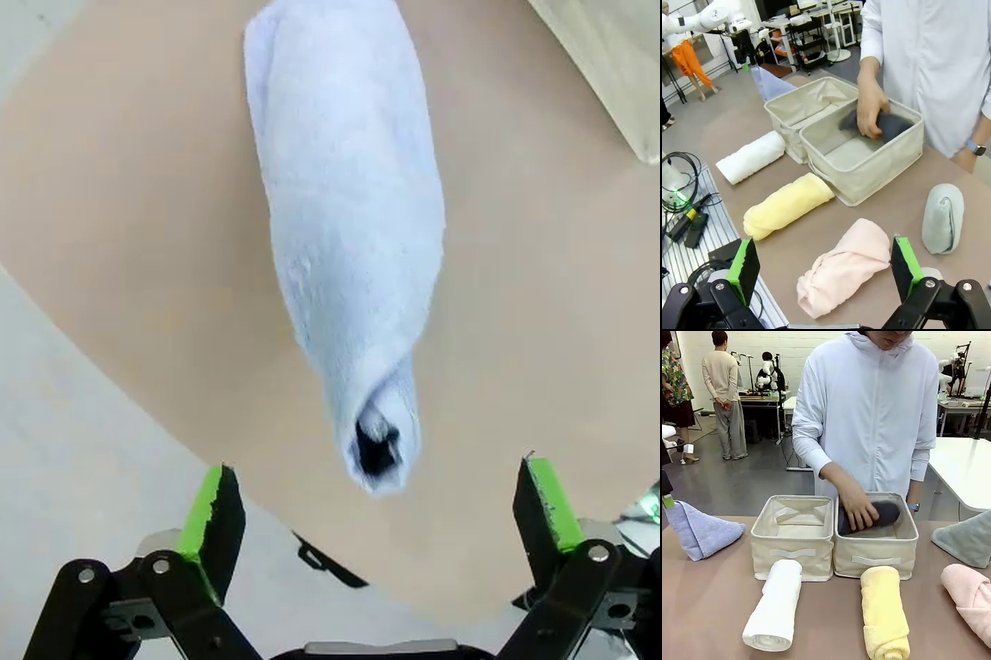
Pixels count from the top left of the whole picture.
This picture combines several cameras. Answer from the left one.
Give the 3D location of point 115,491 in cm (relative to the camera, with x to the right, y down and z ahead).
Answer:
(-62.3, 46.1, 133.0)

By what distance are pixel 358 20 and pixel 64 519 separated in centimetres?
157.8

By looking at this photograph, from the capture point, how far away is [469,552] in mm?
405

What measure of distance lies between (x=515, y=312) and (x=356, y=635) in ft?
5.78

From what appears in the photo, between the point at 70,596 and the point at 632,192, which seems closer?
the point at 70,596

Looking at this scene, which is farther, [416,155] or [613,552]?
[416,155]

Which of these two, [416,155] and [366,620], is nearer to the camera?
[416,155]

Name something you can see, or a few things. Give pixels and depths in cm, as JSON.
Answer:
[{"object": "light blue triangle", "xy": [346, 207], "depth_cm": 17.8}]

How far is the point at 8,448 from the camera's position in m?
1.26

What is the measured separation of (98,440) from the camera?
1271mm

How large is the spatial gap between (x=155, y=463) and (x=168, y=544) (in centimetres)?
131.9

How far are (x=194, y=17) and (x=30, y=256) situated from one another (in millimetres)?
182

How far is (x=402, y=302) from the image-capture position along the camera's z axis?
0.17 meters

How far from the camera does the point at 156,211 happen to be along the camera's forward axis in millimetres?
295

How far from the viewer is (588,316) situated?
344 millimetres

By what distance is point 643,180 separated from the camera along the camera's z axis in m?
0.31

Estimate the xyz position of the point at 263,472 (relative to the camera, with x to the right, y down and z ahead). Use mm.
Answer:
(-49, 103, 359)

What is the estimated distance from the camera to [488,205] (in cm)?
31.2
